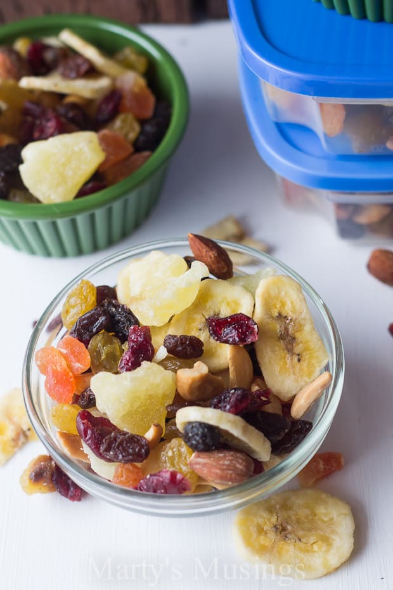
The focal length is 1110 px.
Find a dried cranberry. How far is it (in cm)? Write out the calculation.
Pixel: (111, 439)
Endpoints: (77, 422), (146, 458)
Size in pixels = √((146 − 77)² + (458 − 422)²) = 78 px
True size ≈ 2.5 cm
Depth = focal length × true size ÷ size in pixels = 1110 × 2.5 ÷ 78 = 35.6 cm
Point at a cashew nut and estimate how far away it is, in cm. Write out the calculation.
Pixel: (309, 394)
Endpoints: (291, 416), (329, 372)
Size in pixels = √((329 − 291)² + (416 − 372)²) = 58 px
True size ≈ 1.9 cm
Depth = focal length × true size ÷ size in pixels = 1110 × 1.9 ÷ 58 = 36.4 cm
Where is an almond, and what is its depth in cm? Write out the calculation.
Pixel: (222, 466)
Endpoints: (188, 463), (253, 469)
Size in pixels = √((253 − 188)² + (469 − 463)²) = 65 px
True size ≈ 2.0 cm
Depth = focal length × true size ÷ size in pixels = 1110 × 2.0 ÷ 65 = 34.2 cm
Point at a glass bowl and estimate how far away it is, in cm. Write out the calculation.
Pixel: (198, 500)
Endpoints: (25, 393), (337, 403)
Size in pixels = √((337 − 25)² + (403 − 393)²) = 312 px
True size ≈ 10.4 cm
Depth = focal length × true size ÷ size in pixels = 1110 × 10.4 ÷ 312 = 37.0 cm
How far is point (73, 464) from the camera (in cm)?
36.4
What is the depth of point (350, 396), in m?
0.421
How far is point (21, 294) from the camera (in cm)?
46.3
